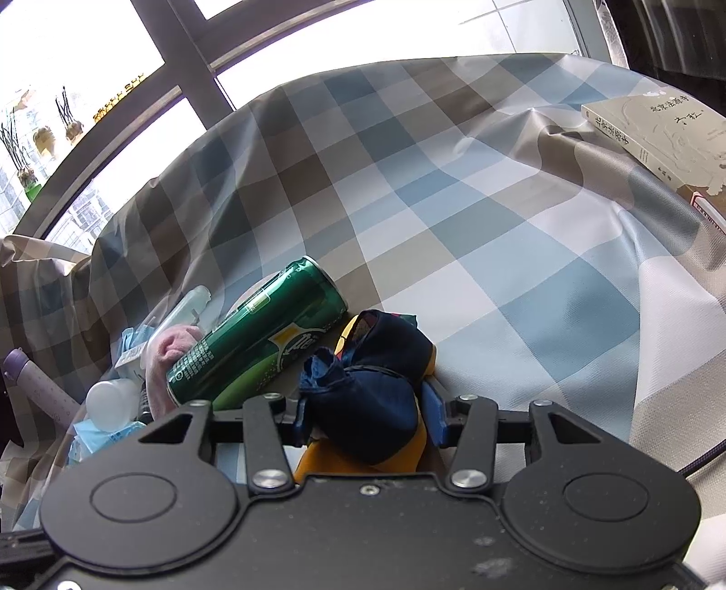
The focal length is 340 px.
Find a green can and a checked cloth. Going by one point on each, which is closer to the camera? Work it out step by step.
Green can: pixel (298, 304), depth ≈ 22.1 cm
Checked cloth: pixel (454, 193), depth ≈ 31.4 cm
Comparison: 22.1 < 31.4
Closer: green can
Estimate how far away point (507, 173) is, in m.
0.294
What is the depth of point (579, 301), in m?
0.157
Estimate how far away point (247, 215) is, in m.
0.429
